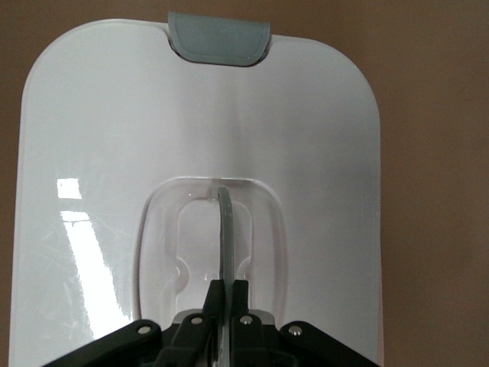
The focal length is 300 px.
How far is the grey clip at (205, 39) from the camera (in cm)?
20.1
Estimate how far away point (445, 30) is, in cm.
38.2
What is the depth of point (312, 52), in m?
0.208
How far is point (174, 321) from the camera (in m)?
0.137
